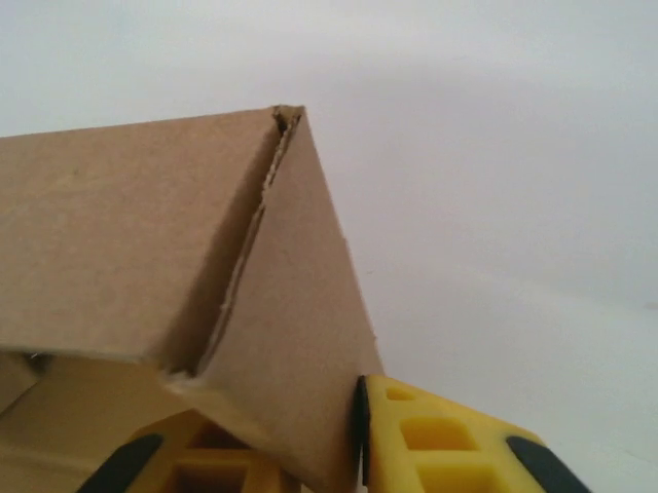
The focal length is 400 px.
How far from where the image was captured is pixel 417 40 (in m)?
0.340

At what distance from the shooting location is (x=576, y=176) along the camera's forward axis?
277 mm

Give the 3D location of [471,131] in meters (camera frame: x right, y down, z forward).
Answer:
(0.106, -0.086, 0.302)

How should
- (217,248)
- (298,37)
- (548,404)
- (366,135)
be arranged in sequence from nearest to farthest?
(217,248)
(548,404)
(366,135)
(298,37)

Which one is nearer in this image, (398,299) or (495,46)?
(398,299)

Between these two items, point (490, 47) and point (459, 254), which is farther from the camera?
point (490, 47)

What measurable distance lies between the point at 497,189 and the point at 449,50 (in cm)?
13.2

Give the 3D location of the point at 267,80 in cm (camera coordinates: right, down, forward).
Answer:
(-5.6, -14.7, 35.4)

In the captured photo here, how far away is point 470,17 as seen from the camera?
339mm

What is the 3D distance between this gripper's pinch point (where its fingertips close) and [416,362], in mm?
174

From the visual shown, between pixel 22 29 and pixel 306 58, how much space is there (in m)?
0.339

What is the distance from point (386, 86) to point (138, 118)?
22.6cm

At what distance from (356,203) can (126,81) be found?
26.6 centimetres

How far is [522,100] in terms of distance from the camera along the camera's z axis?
0.304 m

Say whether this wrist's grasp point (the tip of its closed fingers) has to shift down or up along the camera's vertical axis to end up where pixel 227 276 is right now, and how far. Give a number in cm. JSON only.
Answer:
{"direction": "up", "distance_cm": 3.2}

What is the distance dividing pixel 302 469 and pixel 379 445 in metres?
0.013

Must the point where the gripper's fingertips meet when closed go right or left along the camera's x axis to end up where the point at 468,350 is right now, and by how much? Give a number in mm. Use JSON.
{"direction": "right", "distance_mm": 85}

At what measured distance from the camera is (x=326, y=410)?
72 millimetres

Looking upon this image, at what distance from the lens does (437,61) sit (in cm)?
33.0

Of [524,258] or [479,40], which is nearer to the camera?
[524,258]

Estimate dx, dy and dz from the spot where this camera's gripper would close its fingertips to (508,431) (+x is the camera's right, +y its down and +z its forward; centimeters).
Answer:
(2.8, -0.5, -2.8)

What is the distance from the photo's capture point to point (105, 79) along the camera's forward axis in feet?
1.283

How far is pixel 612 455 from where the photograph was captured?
22.0 centimetres

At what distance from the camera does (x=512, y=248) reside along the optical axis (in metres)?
0.268

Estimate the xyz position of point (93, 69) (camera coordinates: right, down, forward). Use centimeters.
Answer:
(-23.9, -17.8, 39.9)

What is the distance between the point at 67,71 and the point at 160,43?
0.338 ft

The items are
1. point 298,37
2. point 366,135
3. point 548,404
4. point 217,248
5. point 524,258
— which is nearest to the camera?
point 217,248
